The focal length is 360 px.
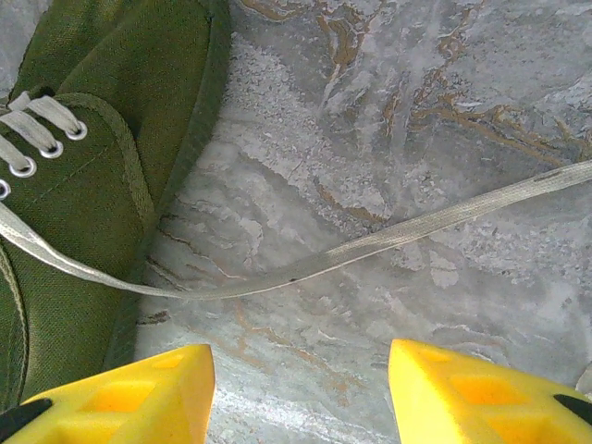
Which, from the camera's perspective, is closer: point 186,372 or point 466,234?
point 186,372

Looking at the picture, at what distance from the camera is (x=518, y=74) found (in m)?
0.16

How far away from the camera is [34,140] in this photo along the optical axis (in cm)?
13.6

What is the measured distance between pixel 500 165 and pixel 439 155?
2.6 centimetres

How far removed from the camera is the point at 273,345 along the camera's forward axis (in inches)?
6.89

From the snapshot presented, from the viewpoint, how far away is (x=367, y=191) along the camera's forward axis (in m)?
0.17

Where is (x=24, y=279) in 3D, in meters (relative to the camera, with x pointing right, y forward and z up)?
(-0.105, 0.138, -0.022)

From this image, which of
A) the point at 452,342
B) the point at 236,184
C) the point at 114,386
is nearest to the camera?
the point at 114,386

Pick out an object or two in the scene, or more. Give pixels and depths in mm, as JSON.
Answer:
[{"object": "shoe", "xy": [103, 139], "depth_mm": 148}, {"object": "marbled table", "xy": [416, 111], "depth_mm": 167}]

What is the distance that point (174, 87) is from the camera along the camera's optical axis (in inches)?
6.00

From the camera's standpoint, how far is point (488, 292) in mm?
156

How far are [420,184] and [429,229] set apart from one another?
0.02 metres

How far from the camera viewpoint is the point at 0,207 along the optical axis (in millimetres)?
129

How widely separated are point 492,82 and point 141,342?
214mm

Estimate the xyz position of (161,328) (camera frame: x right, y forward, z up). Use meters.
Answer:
(-0.071, 0.188, -0.056)

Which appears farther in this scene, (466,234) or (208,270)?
(208,270)

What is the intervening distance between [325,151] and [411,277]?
72mm

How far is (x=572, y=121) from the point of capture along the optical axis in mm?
153
